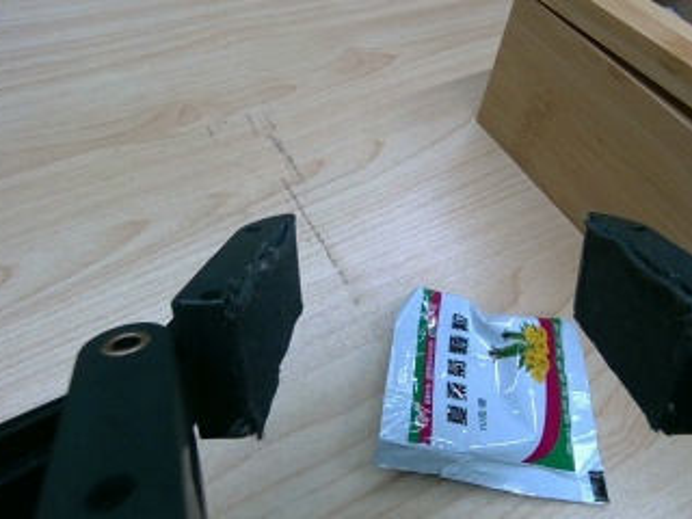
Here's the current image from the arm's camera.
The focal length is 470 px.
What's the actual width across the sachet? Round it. approximately 0.08 metres
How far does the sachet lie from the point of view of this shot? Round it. approximately 0.16 metres
